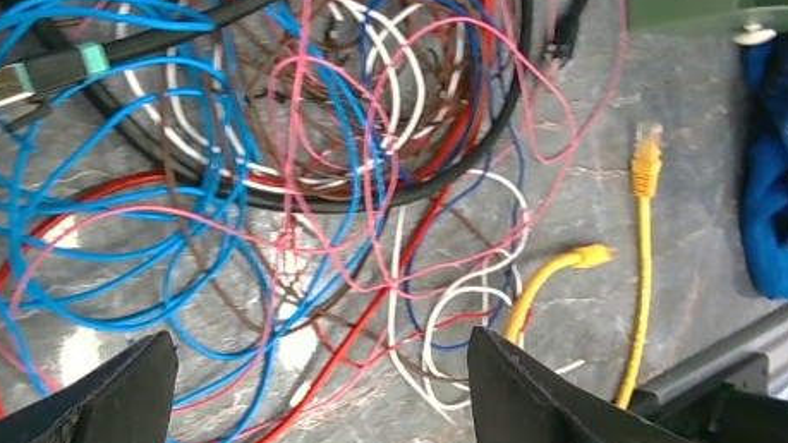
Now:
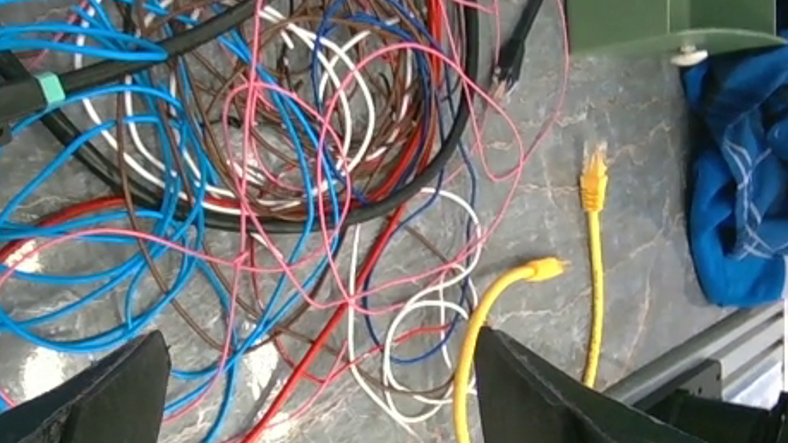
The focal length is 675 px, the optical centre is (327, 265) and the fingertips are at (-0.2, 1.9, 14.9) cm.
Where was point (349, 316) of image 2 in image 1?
[390, 300]
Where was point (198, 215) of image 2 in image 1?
[240, 193]
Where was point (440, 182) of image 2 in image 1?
[487, 164]
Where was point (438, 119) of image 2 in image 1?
[488, 97]
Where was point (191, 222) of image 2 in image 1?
[233, 200]
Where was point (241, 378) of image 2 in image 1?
[279, 361]
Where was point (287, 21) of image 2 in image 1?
out of view
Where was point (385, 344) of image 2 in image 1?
[426, 329]
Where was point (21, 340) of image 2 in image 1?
[58, 318]
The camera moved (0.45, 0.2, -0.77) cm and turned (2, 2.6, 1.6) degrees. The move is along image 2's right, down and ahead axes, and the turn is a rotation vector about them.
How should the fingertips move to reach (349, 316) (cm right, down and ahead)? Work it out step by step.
Match in image 1: (390, 300)
Lens distortion: small
Without the rotation = (390, 300) rotated by (-2, -2.6, -1.6) degrees = (361, 322)
Shift in x = 361 − 349 = 12 px
Pixels from centre = 361 − 327 = 34 px
Depth = (focal length × move right − pixels from centre × move ahead) / shift = (675 × 0.45 − 34 × (-0.77)) / 12 = (303.75 − (-26.18)) / 12 = 329.93 / 12 = 27.5 cm
Right of the camera = (x − centre x) × depth / focal length = (349 − 327) × 27.5 / 675 = 0.9 cm
Down from the camera = (y − centre y) × depth / focal length = (316 − 265) × 27.5 / 675 = 2.1 cm
Offset = (right, down, depth) − fingertips = (0.9, 2.1, 27.5) − (-0.2, 1.9, 14.9) = (1.1, 0.2, 12.6) cm
Between the fingers? no
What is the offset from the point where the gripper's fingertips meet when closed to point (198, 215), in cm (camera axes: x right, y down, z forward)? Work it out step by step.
Match in image 1: (240, 193)
Lens distortion: small
Without the rotation = (240, 193) rotated by (-2, -2.6, -1.6) degrees = (207, 219)
Shift in x = 207 − 198 = 9 px, too small to triangulate
Depth ≈ 22.0 cm
Right of the camera = (x − centre x) × depth / focal length = (198 − 327) × 22.0 / 675 = -4.2 cm
Down from the camera = (y − centre y) × depth / focal length = (215 − 265) × 22.0 / 675 = -1.6 cm
Offset = (right, down, depth) − fingertips = (-4.2, -1.6, 22.0) − (-0.2, 1.9, 14.9) = (-4.0, -3.5, 7.1) cm
Between the fingers? no
